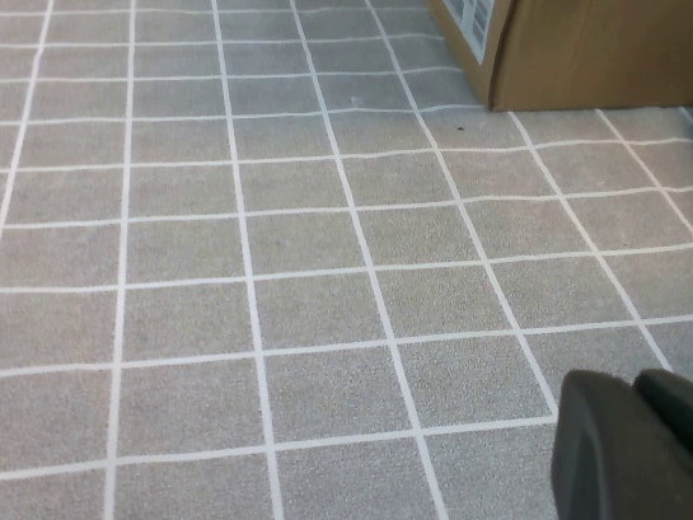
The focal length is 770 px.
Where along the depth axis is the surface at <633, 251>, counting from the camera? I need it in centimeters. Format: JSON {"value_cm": 33.0}
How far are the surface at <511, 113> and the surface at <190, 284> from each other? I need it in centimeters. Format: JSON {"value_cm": 20.0}
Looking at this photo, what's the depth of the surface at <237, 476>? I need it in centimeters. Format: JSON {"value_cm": 23.7}
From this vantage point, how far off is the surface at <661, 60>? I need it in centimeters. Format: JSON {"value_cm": 39.3}
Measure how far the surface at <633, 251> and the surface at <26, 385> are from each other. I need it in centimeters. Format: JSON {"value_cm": 24.4}
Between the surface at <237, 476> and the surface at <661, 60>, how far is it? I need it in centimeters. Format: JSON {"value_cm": 29.7}
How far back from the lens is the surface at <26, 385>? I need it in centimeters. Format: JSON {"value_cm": 25.7}
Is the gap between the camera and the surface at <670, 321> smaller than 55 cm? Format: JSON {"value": true}
